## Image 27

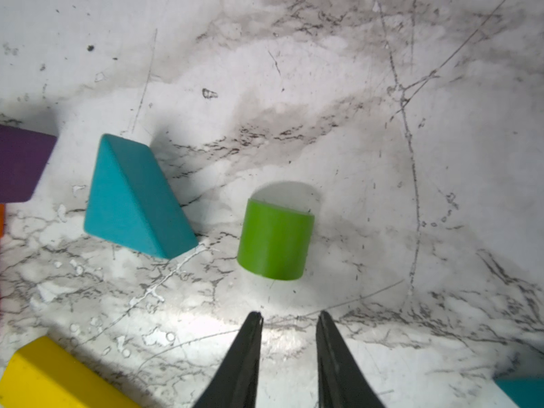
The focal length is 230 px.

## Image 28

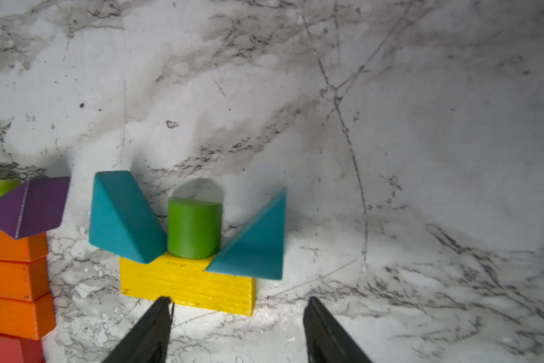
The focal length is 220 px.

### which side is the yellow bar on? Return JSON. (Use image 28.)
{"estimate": "left"}

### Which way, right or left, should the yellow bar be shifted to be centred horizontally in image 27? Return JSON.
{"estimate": "right"}

